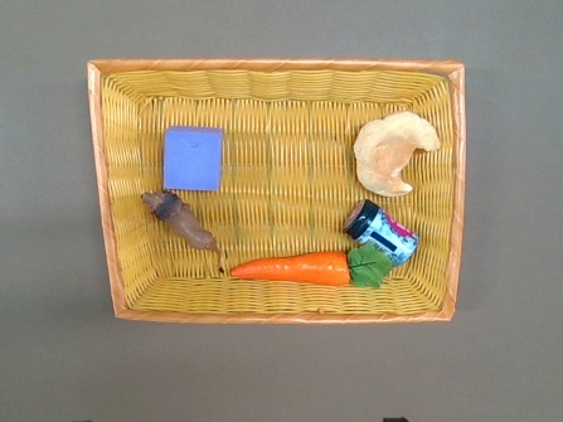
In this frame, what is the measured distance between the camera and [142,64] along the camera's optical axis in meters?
0.503

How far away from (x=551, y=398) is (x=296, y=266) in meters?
0.388

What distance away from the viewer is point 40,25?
568 mm

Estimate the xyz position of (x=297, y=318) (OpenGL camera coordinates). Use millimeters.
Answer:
(19, -122, -550)

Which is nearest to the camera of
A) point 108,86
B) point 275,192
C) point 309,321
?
point 108,86

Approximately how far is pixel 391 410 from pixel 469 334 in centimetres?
14.2

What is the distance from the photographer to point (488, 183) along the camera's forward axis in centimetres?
59.5

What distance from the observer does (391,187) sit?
556 millimetres

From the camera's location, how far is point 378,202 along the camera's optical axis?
587 mm

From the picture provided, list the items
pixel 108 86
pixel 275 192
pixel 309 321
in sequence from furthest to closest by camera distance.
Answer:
pixel 275 192
pixel 309 321
pixel 108 86

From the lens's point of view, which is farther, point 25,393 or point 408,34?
point 25,393

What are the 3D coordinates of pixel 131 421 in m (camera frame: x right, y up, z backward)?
(-0.199, -0.280, -0.624)

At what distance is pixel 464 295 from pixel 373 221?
168 mm

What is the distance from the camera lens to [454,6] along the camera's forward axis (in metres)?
0.571

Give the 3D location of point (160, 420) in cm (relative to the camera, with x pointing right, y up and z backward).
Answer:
(-16.1, -27.8, -62.4)

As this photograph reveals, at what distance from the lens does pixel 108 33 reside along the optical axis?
0.570 m

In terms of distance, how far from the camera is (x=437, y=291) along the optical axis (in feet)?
1.846

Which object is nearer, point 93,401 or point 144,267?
point 144,267

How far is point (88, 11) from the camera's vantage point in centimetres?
56.7

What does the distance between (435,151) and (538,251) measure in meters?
0.196

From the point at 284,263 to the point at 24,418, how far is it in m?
0.410

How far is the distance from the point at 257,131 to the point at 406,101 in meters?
0.173

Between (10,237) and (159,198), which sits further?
(10,237)
